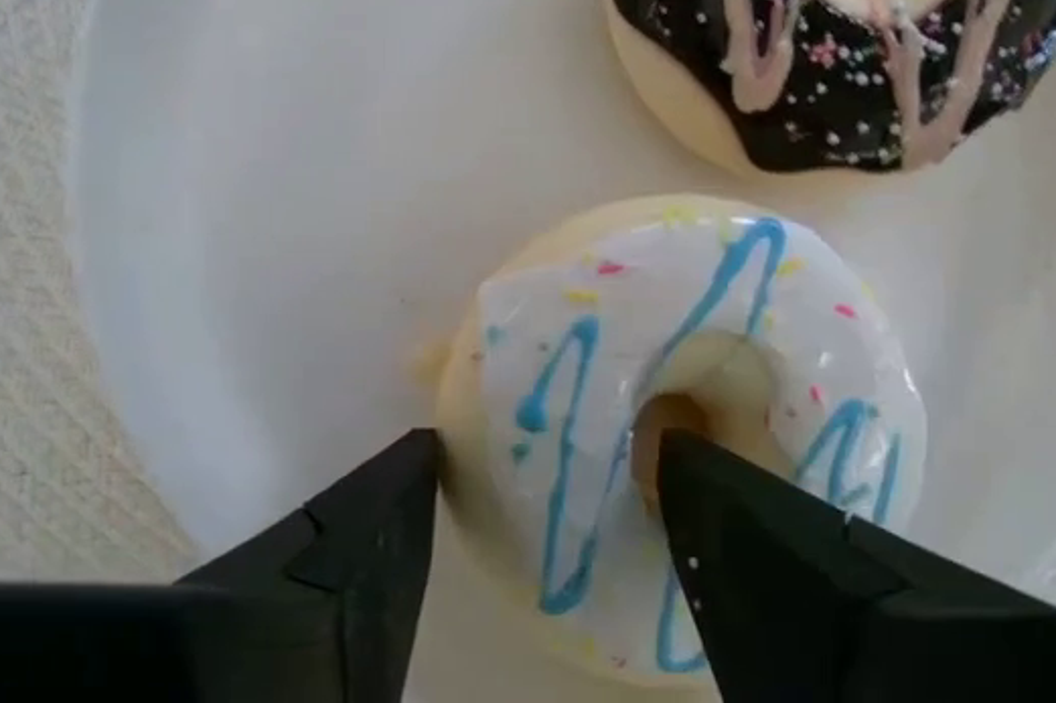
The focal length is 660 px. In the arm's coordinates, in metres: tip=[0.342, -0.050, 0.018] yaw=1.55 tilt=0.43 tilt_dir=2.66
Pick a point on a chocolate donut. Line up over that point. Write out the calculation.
Chocolate donut: at (832, 55)
Going straight down, the gripper lands at: (530, 459)
Offset right in the image ≈ 0.045 m
Offset up in the image ≈ 0.064 m
Image right, in the arm's axes = (cos(yaw), sin(yaw)) = (cos(1.55), sin(1.55)) = (0.021, 1.000)
Image up, in the arm's axes = (-sin(yaw), cos(yaw)) = (-1.000, 0.021)
Move = offset right × image right + offset up × image up = 0.045 × (0.021, 1.000) + 0.064 × (-1.000, 0.021) = (-0.063, 0.046) m
Goal = tip + move = (0.342, -0.050) + (-0.063, 0.046) = (0.279, -0.004) m
Length of the move = √((-0.063)² + 0.046²) = 0.078 m
Already lined up (within 0.02 m)? 0.078 ≥ 0.02, so no
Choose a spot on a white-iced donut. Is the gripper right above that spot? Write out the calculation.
White-iced donut: at (688, 412)
Going straight down, the gripper lands at: (530, 459)
Offset right in the image ≈ 0.028 m
Offset up in the image ≈ 0.008 m
Image right, in the arm's axes = (cos(yaw), sin(yaw)) = (cos(1.55), sin(1.55)) = (0.021, 1.000)
Image up, in the arm's axes = (-sin(yaw), cos(yaw)) = (-1.000, 0.021)
Move = offset right × image right + offset up × image up = 0.028 × (0.021, 1.000) + 0.008 × (-1.000, 0.021) = (-0.007, 0.028) m
Goal = tip + move = (0.342, -0.050) + (-0.007, 0.028) = (0.335, -0.022) m
Length of the move = √((-0.007)² + 0.028²) = 0.029 m
Lined up (within 0.02 m)? 0.029 ≥ 0.02, so no
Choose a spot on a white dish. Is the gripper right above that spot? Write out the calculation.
White dish: at (264, 278)
Going straight down, the gripper lands at: (530, 459)
Offset right in the image ≈ -0.044 m
Offset up in the image ≈ 0.030 m
Image right, in the arm's axes = (cos(yaw), sin(yaw)) = (cos(1.55), sin(1.55)) = (0.021, 1.000)
Image up, in the arm's axes = (-sin(yaw), cos(yaw)) = (-1.000, 0.021)
Move = offset right × image right + offset up × image up = -0.044 × (0.021, 1.000) + 0.030 × (-1.000, 0.021) = (-0.031, -0.043) m
Goal = tip + move = (0.342, -0.050) + (-0.031, -0.043) = (0.311, -0.093) m
Length of the move = √((-0.031)² + (-0.043)²) = 0.053 m
Lined up (within 0.02 m)? 0.053 ≥ 0.02, so no
